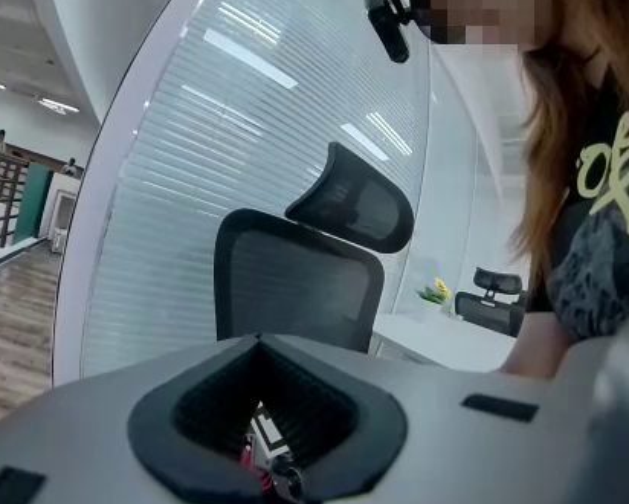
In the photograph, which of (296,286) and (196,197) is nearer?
(196,197)

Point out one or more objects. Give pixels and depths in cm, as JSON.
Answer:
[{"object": "chair", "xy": [295, 283], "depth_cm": 50.7}]

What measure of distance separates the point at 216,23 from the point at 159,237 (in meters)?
0.504

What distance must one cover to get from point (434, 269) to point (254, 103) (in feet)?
4.264

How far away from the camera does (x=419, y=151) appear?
1.010 metres

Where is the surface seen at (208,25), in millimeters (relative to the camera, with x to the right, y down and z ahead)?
(-204, -500, 323)

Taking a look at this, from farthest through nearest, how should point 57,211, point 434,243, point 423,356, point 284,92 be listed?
1. point 57,211
2. point 434,243
3. point 423,356
4. point 284,92

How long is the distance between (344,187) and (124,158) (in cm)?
42.3

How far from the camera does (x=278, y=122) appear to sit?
504 mm

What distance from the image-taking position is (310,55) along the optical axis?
52.9 cm

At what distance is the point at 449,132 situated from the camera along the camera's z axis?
4.208 feet

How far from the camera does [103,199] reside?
273 millimetres

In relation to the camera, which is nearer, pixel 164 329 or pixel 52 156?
pixel 164 329

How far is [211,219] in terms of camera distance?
43.8cm

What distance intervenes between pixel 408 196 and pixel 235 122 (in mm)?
797

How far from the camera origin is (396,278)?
3.373 feet

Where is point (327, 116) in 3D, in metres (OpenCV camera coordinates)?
(0.053, -0.386, 0.608)

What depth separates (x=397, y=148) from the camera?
0.883m
